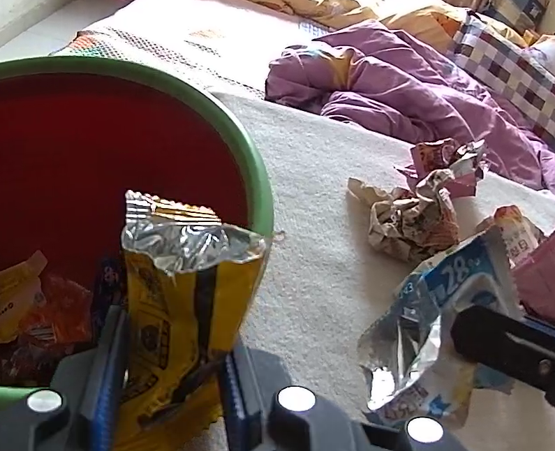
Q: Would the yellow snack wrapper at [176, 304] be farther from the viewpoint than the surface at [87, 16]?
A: no
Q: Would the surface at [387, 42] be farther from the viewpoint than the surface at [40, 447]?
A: yes
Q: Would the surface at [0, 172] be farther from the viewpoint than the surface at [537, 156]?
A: no
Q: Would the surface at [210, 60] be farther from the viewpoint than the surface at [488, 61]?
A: no
